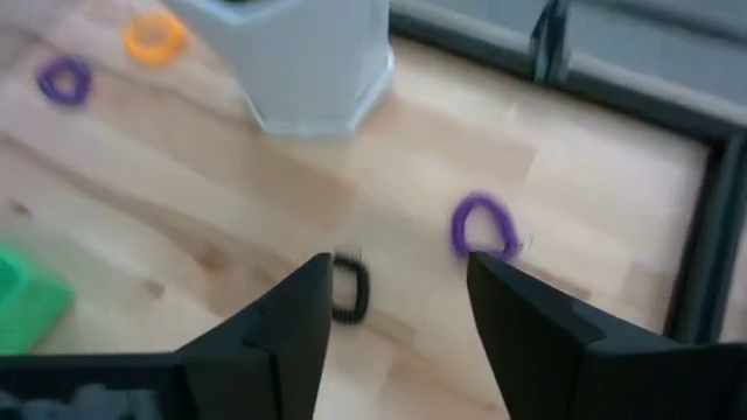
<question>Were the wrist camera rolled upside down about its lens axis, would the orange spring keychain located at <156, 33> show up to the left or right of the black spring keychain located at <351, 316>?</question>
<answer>right</answer>
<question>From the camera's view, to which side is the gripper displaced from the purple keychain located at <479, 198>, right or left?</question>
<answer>left</answer>
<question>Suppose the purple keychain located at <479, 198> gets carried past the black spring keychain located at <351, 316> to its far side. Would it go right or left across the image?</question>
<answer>left</answer>
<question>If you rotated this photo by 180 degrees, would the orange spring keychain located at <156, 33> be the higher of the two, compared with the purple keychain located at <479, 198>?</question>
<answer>no</answer>
